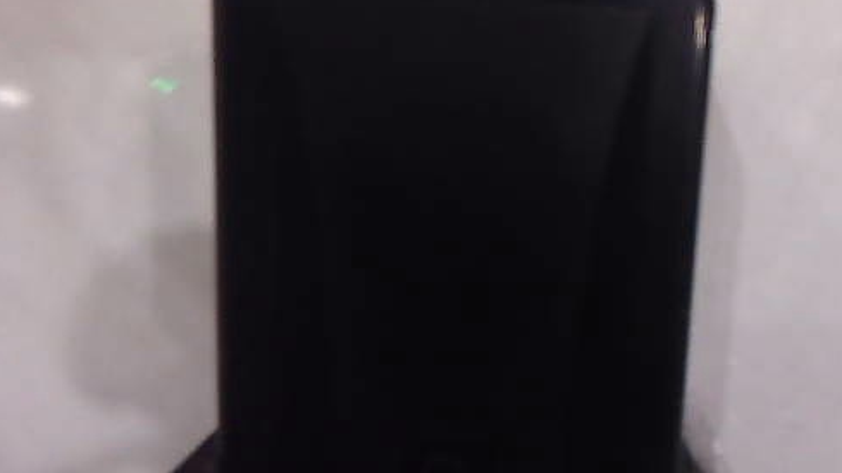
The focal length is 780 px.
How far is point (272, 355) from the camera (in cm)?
8.4
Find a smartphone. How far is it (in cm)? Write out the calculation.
Position in the image: (460, 126)
Opposite edges: (219, 244), (693, 244)
Size in pixels = 693 - 219 = 474 px
Actual size ~ 5.0 cm
Distance from the camera = focal length * actual size / size in pixels = 780 * 5.0 / 474 = 8.2 cm
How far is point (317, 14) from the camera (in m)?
0.079
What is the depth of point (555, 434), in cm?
8.6
